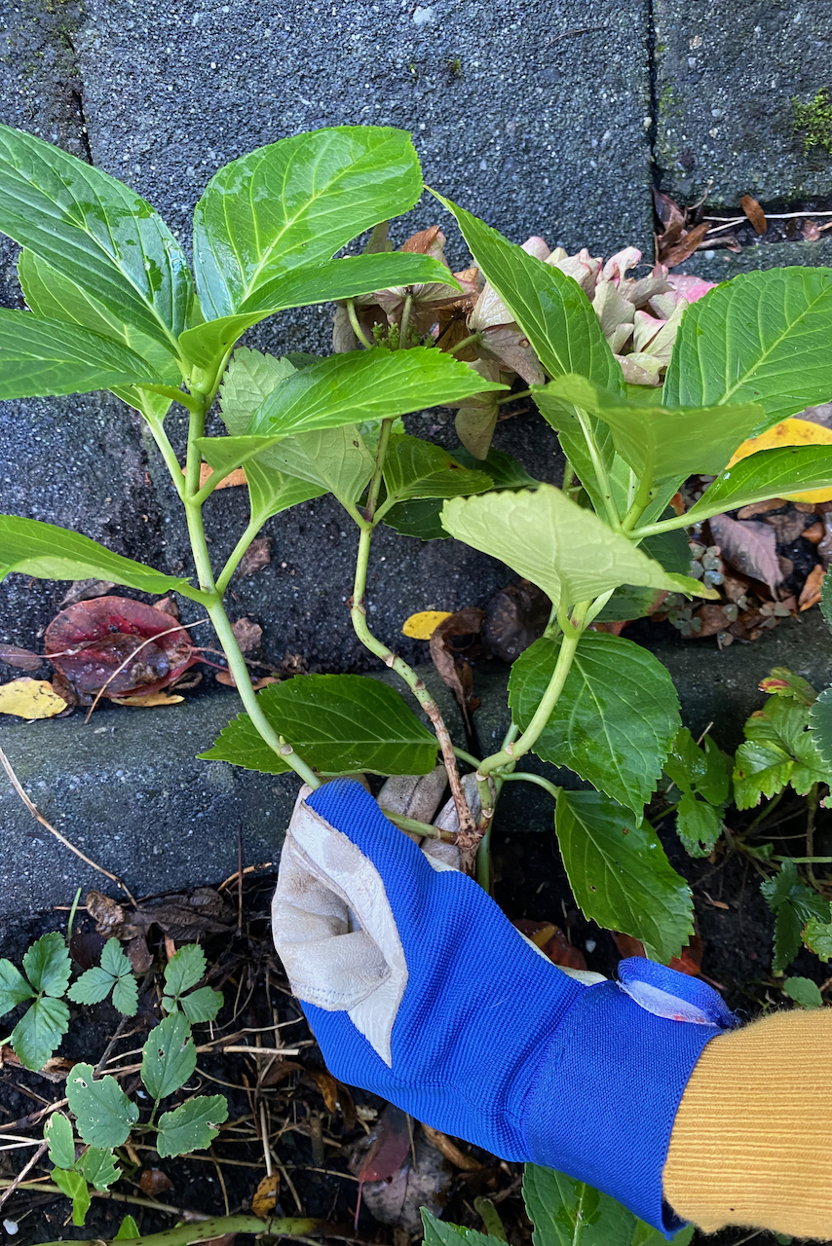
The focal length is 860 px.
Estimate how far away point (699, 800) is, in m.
0.385
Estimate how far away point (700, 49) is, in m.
0.434
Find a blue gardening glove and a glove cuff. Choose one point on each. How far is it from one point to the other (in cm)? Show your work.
Blue gardening glove: pixel (481, 1007), depth ≈ 32.8 cm
Glove cuff: pixel (623, 1081), depth ≈ 32.0 cm
Offset in the image plane ≈ 5.7 cm
Depth offset = 32.8 − 32.0 = 0.8 cm
Straight-line distance = √(offset in the image plane² + depth offset²) = √(5.7² + 0.8²) = 5.8 cm
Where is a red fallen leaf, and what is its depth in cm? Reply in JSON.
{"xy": [117, 644], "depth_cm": 42.8}
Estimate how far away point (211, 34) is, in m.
0.410
